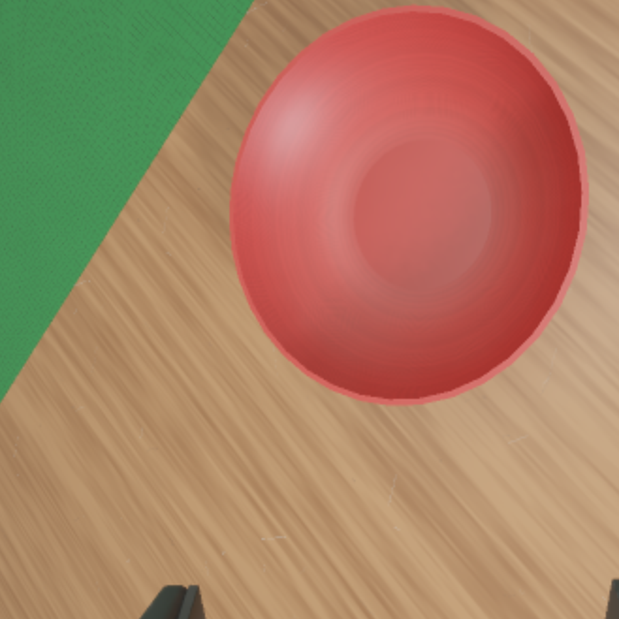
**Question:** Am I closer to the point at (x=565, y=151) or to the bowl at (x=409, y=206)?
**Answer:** Pretty sure it's the point at (x=565, y=151).

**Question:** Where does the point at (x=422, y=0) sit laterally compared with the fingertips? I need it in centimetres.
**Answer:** My estimate is 1.5 cm right.

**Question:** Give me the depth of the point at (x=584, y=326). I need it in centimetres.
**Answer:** 32.8 cm from the camera.

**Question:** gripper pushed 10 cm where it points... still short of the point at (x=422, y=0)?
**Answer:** Yes

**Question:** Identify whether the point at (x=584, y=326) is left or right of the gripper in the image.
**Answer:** That's right.

